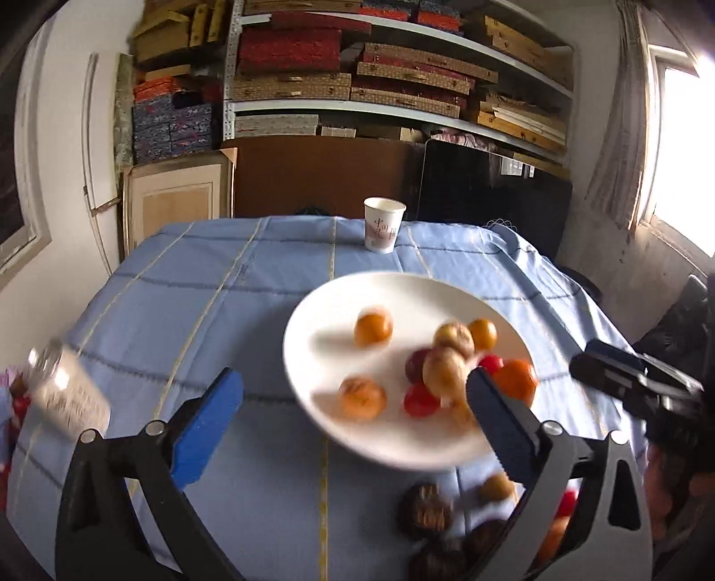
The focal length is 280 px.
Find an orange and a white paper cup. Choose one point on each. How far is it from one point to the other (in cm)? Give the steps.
Orange: pixel (517, 382), depth ≈ 19.4 cm
White paper cup: pixel (383, 212), depth ≈ 43.8 cm
Offset in the image plane ≈ 22.7 cm
Depth offset = 43.8 - 19.4 = 24.4 cm
Total distance = sqrt(offset in the image plane^2 + depth offset^2) = sqrt(22.7^2 + 24.4^2) = 33.3 cm
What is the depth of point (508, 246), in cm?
57.3
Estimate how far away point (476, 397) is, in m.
0.10
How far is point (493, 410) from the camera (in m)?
0.08
